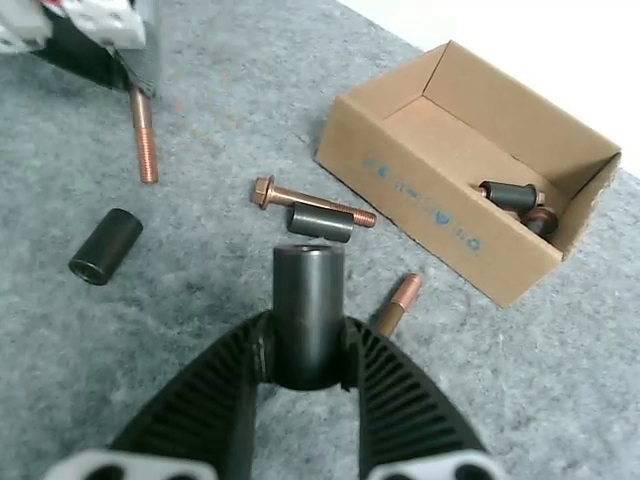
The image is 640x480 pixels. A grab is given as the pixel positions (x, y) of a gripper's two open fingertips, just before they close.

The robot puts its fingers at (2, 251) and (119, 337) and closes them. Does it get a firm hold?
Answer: No

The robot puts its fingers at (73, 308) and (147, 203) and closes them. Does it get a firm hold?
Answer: Yes

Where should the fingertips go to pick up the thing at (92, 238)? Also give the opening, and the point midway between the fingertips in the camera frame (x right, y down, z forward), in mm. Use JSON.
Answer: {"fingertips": [[69, 235], [150, 262]], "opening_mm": 40, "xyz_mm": [-105, 4, 215]}

